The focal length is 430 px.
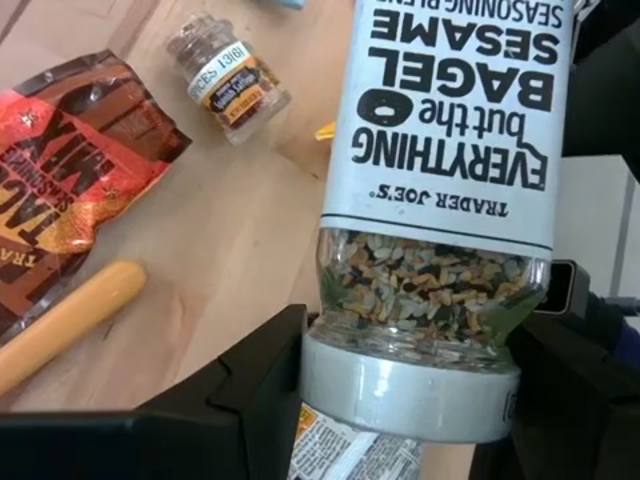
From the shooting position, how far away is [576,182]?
1.90 meters

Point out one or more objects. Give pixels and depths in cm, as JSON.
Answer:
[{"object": "wooden table", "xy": [232, 240], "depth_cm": 24.7}]

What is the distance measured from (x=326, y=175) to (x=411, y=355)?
0.711 feet

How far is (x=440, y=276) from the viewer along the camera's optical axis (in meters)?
0.07

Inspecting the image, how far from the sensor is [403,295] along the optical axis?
0.07 m

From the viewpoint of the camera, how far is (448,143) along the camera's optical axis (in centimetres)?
7.4

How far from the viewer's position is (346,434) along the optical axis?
0.22 m

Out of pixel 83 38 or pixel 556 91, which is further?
pixel 83 38

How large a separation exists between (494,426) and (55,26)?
25.1 centimetres

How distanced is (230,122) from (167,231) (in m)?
0.07

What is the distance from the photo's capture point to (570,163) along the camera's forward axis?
1.89m

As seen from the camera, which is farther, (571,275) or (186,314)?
(571,275)

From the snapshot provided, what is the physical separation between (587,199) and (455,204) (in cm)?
223.8

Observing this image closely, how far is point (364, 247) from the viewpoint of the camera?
0.07m

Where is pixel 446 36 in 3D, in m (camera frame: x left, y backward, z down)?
(-0.023, -0.077, -0.037)

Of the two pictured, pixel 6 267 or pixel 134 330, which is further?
pixel 134 330

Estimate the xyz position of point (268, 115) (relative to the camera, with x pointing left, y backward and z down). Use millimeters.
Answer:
(26, -228, -65)

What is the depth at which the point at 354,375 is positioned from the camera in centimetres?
7.1
